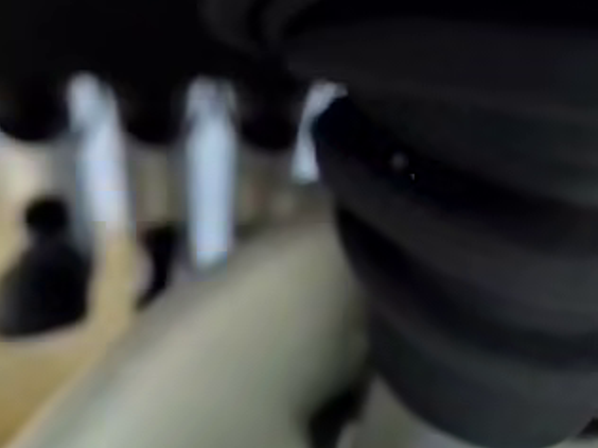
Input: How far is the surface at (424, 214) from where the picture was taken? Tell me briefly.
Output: Roughly 69 millimeters.
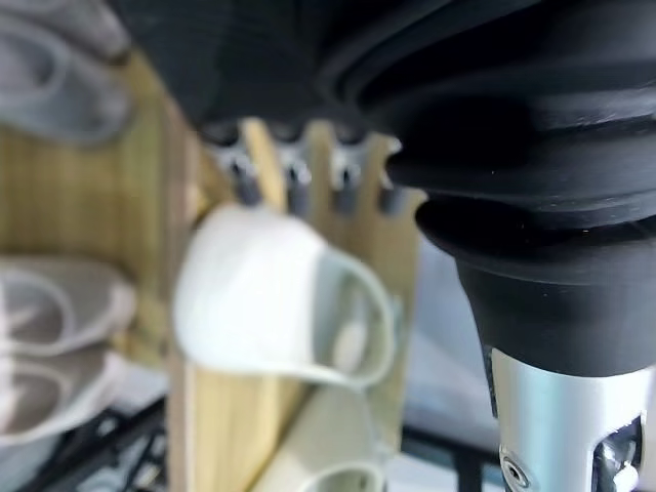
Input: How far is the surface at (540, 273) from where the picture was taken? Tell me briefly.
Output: Roughly 65 millimeters.
